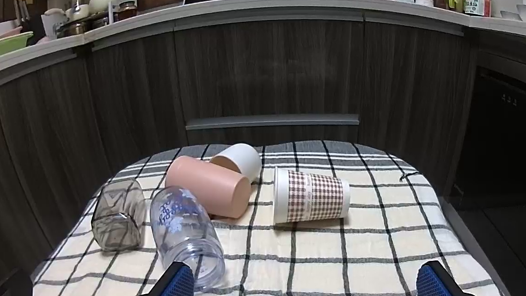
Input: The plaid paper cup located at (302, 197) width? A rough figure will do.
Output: 6 centimetres
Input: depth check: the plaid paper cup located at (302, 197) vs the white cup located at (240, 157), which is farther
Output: the white cup
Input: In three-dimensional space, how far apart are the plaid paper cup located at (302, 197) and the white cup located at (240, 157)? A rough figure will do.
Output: 12 centimetres
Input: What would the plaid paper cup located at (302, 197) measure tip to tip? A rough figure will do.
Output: 9 centimetres
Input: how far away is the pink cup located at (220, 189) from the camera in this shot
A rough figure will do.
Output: 34 centimetres
